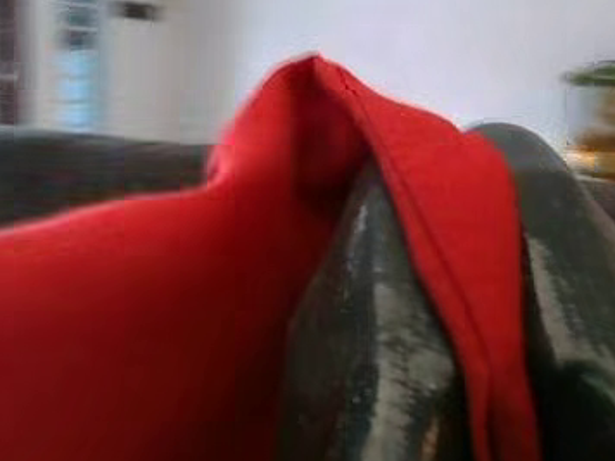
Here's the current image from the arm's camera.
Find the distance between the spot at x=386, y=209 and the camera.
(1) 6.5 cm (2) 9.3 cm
1
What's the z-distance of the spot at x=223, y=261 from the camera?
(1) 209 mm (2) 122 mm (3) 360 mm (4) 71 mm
4
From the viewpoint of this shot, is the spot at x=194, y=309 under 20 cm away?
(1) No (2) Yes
2
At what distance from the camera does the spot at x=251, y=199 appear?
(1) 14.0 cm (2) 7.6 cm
2
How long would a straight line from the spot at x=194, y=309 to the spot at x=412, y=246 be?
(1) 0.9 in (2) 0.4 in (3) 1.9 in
1
